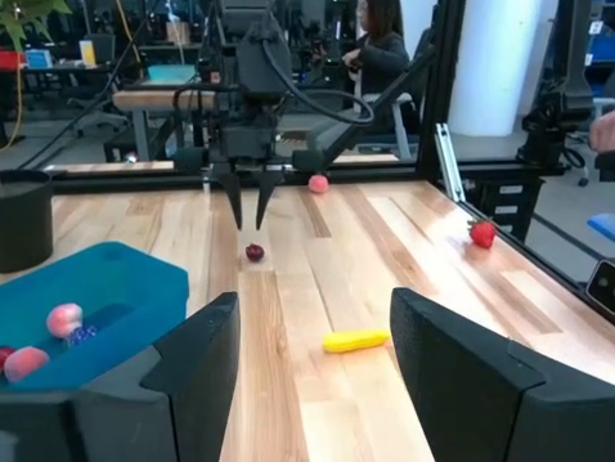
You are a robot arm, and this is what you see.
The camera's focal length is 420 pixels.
Going sideways from the right border of the picture to the small red cherry at [254, 251], would the path cross the pink ball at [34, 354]'s horizontal position?
no
If the photo is revealed on screen with an upward wipe, which of the small red cherry at [254, 251] or the pink ball shows up first?
the pink ball
Looking at the front of a transparency of this image, is the small red cherry at [254, 251] on the left or right of the pink ball?
right
Treated as a south-up map, would the small red cherry at [254, 251] lie to the north of the pink ball?
no
